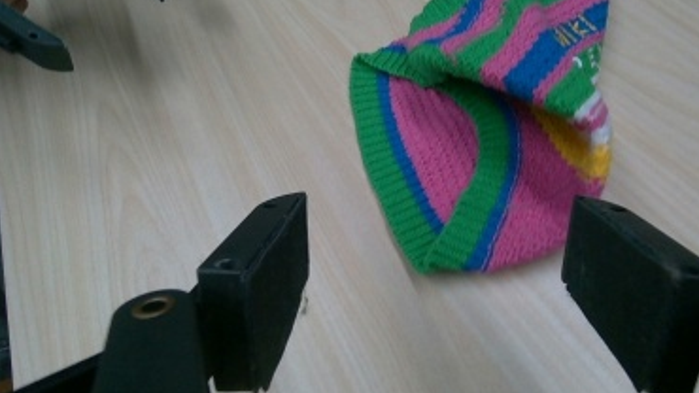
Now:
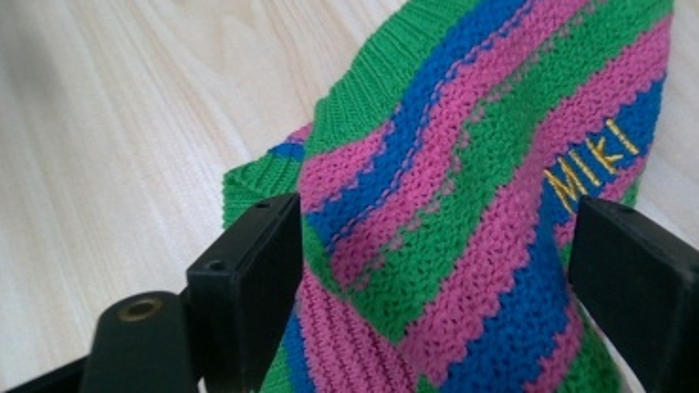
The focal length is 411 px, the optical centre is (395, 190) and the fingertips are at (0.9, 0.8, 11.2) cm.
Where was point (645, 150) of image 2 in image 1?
[600, 29]
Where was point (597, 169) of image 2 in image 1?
[575, 35]
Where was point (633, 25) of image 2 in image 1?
out of view
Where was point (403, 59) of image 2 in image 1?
out of view
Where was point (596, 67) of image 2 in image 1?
out of view
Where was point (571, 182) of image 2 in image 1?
[561, 38]
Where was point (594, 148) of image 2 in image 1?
[572, 26]
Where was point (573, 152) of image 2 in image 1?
[561, 26]
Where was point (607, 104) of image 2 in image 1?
[577, 7]
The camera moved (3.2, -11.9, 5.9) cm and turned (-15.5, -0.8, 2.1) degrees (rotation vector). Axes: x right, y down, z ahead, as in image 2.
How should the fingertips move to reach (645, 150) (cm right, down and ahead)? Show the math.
Match in image 1: (600, 29)
Lens distortion: small
Without the rotation = (600, 29) rotated by (15.5, 0.8, -2.1) degrees = (633, -130)
Disparity in y = -130 − 150 = -280 px
Pixels from centre = -130 − 190 = -320 px
Depth = (focal length × move down − pixels from centre × move ahead) / disparity = (411 × (-11.9) − (-320) × 5.9) / (-280) = (-4890.9 − (-1888)) / (-280) = -3002.9 / (-280) = 10.7 cm
Right of the camera = (x − centre x) × depth / focal length = (645 − 395) × 10.7 / 411 = 6.5 cm
Down from the camera = (y − centre y) × depth / focal length = (150 − 190) × 10.7 / 411 = -1.0 cm
Offset = (right, down, depth) − fingertips = (6.5, -1.0, 10.7) − (0.9, 0.8, 11.2) = (5.6, -1.8, -0.5) cm
Between the fingers? no
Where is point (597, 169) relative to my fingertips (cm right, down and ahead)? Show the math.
Match in image 1: (575, 35)
Lens distortion: small
Without the rotation = (575, 35) rotated by (15.5, 0.8, -2.1) degrees = (603, -120)
Disparity in y = -120 − 169 = -289 px
Pixels from centre = -120 − 190 = -310 px
Depth = (focal length × move down − pixels from centre × move ahead) / disparity = (411 × (-11.9) − (-310) × 5.9) / (-289) = (-4890.9 − (-1829)) / (-289) = -3061.9 / (-289) = 10.6 cm
Right of the camera = (x − centre x) × depth / focal length = (597 − 395) × 10.6 / 411 = 5.2 cm
Down from the camera = (y − centre y) × depth / focal length = (169 − 190) × 10.6 / 411 = -0.5 cm
Offset = (right, down, depth) − fingertips = (5.2, -0.5, 10.6) − (0.9, 0.8, 11.2) = (4.3, -1.3, -0.6) cm
Between the fingers? maybe
